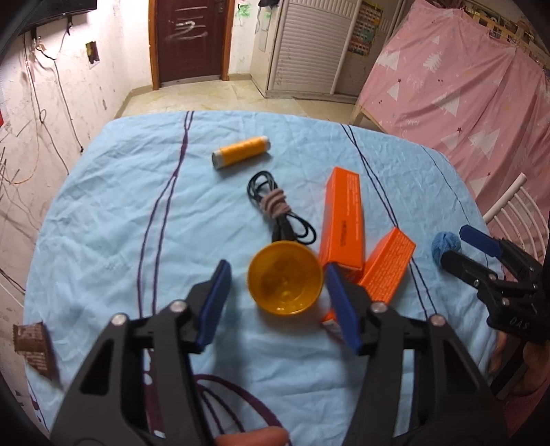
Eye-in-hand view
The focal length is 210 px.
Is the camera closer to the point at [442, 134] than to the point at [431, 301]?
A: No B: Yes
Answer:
A
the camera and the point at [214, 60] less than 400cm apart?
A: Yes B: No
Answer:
A
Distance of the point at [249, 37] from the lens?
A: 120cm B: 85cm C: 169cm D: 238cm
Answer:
C
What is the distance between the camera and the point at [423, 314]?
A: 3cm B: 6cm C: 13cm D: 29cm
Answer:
C
